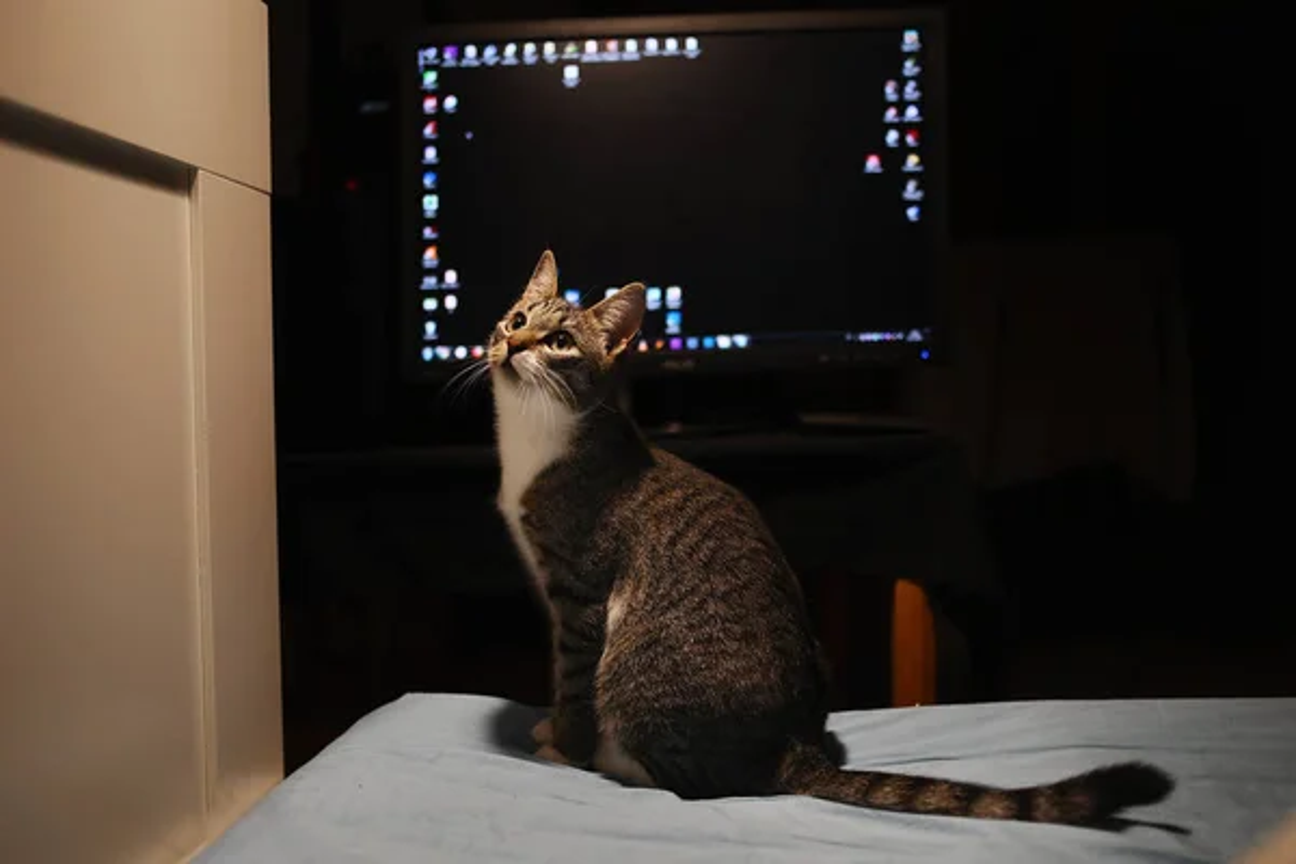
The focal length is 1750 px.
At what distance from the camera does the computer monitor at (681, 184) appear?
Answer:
1641 mm
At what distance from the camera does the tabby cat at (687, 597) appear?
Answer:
1301 mm
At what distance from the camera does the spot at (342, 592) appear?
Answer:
1754 mm
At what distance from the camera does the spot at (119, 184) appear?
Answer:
1186 mm
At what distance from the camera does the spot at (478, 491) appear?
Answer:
1707 mm
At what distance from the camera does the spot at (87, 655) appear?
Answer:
1142 mm
